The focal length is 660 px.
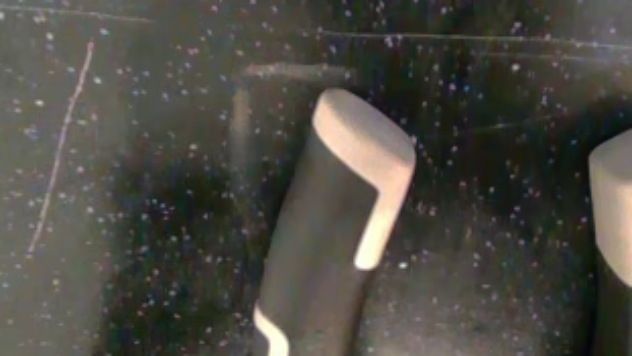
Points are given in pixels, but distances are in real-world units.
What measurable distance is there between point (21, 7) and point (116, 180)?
0.074 feet

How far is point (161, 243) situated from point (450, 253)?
38 mm

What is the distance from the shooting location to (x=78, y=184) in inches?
3.50

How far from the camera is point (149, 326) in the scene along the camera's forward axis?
0.094 m

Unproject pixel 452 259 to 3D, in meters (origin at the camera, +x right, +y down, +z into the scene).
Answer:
(0.018, 0.011, 0.086)

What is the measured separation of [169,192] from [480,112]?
4.1 cm

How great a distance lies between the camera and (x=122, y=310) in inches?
3.68

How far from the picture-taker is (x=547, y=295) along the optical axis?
0.086 metres

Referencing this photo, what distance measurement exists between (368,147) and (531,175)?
0.085 feet

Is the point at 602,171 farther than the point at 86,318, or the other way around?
the point at 86,318

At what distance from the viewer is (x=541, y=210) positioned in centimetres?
8.3

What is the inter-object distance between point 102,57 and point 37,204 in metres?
0.021

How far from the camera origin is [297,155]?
8.4cm

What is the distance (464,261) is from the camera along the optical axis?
3.39 inches

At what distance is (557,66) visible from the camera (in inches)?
3.06

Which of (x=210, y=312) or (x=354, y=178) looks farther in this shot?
(x=210, y=312)

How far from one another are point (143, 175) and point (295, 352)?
0.031 metres

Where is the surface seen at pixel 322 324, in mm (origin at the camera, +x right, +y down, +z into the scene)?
(1, 16, 74)

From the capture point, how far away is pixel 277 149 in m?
0.085

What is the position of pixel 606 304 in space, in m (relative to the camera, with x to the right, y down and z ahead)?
(0.035, 0.015, 0.075)
